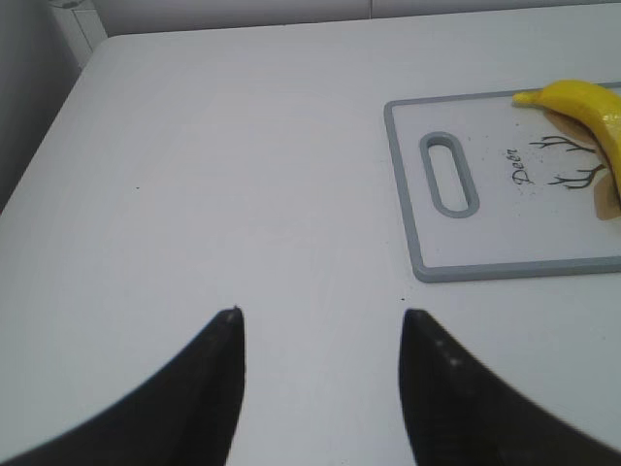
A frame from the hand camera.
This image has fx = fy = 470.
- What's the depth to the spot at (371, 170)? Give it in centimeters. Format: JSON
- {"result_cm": 46.8}
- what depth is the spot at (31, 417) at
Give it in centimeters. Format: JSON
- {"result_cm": 34.0}
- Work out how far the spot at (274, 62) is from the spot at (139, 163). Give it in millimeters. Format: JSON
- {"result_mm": 218}
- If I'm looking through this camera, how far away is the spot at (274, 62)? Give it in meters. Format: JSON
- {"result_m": 0.604}
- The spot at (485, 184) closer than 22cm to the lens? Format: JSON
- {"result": false}
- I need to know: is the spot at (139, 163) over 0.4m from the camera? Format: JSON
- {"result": true}
